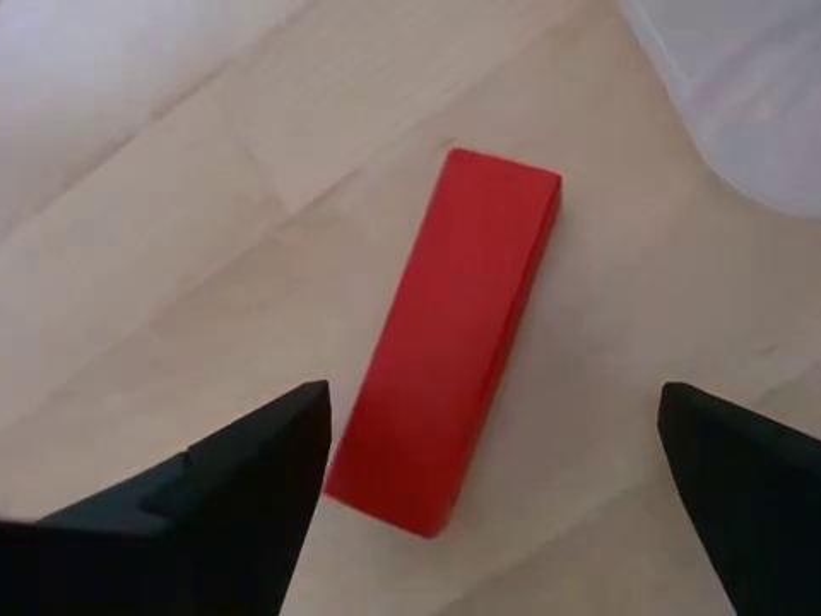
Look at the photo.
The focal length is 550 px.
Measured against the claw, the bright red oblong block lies left.
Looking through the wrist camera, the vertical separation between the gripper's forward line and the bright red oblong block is 1 centimetre up.
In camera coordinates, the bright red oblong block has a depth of 11 centimetres.
